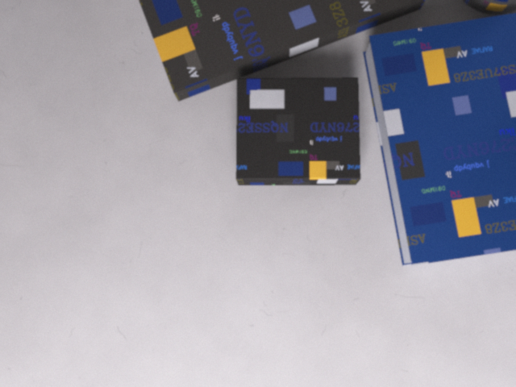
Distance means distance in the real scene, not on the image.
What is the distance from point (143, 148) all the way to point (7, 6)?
0.546 ft

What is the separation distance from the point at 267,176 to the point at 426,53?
14.8 centimetres

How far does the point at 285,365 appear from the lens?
0.43 meters

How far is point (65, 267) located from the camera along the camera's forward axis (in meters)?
0.45

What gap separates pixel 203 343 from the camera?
1.423 ft

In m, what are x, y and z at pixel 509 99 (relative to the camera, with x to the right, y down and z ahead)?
(0.181, -0.068, 0.420)

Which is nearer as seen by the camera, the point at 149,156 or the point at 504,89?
the point at 504,89

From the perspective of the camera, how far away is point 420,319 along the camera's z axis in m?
0.43

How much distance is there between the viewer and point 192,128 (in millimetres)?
458

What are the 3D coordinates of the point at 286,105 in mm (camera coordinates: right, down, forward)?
(21, -65, 428)

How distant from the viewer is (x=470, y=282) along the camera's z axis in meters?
0.43

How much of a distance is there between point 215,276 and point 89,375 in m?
0.12

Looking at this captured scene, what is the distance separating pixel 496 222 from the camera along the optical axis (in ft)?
1.34

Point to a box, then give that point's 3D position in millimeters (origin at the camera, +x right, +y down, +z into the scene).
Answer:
(297, 131), at (29, -45, 425)

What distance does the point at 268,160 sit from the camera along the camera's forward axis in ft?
1.39

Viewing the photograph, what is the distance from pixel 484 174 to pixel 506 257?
0.07m
